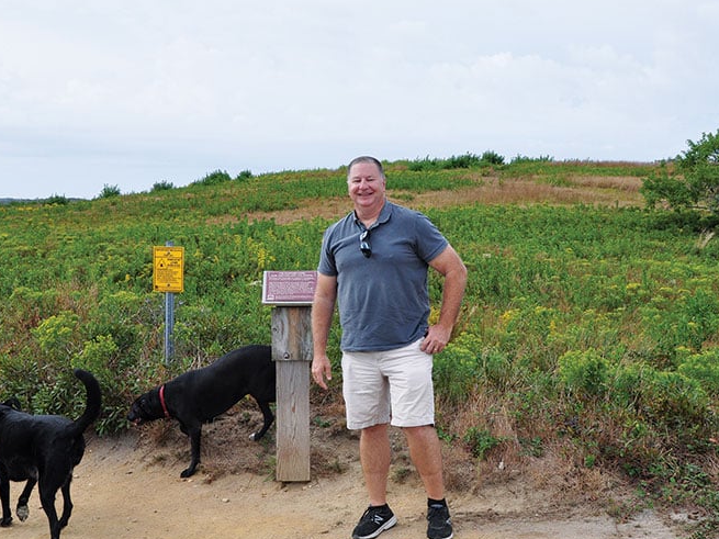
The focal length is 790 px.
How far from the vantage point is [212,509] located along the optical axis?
5749mm

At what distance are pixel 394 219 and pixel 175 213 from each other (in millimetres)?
19169

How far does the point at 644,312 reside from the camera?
910 cm

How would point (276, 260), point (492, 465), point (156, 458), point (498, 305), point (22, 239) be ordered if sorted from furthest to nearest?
point (22, 239)
point (276, 260)
point (498, 305)
point (156, 458)
point (492, 465)

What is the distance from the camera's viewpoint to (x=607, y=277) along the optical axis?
467 inches

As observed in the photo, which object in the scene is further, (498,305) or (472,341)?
(498,305)

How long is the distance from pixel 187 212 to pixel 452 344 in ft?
56.2

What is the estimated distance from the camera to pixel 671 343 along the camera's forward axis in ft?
25.8

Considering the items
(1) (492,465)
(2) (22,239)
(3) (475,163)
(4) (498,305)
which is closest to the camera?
(1) (492,465)

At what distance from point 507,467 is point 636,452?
854mm

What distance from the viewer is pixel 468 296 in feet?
34.7

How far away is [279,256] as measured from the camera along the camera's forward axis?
12756 mm

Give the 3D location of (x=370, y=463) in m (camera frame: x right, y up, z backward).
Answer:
(0.07, -1.18, -4.80)

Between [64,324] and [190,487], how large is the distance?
245 centimetres

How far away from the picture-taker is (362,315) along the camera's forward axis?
447cm

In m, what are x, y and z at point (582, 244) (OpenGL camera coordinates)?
(4.31, 0.49, -15.32)

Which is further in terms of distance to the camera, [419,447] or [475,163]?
[475,163]

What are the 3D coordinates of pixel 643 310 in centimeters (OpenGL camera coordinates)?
(328, -47, -915)

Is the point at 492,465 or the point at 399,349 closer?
the point at 399,349

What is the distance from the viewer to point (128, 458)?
264 inches

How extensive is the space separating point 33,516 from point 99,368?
1.47 m

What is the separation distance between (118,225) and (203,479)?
46.9ft

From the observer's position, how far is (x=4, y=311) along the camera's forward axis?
9.49 m
